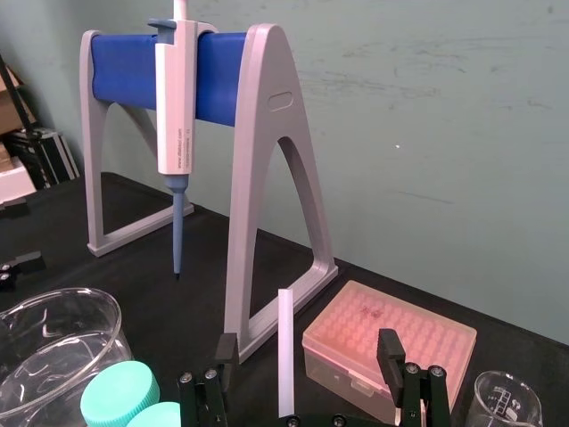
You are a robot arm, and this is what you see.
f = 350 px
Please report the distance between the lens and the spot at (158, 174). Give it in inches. Close to 46.0 inches.
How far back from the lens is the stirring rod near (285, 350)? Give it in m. Roughly 0.152 meters from the viewpoint.
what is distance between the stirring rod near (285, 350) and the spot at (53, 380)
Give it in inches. Looks like 7.3 inches.
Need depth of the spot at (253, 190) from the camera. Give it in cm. I'd estimate 27.1 centimeters.
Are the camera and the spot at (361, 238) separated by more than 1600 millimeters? no
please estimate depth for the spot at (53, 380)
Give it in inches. 9.3 inches.
